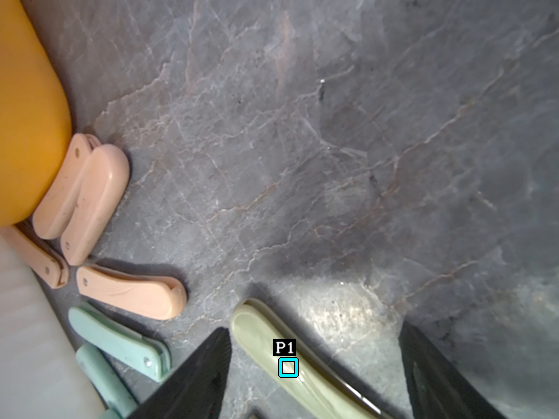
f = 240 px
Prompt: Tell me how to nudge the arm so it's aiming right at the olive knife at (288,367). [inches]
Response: left 0.5, then down 0.9

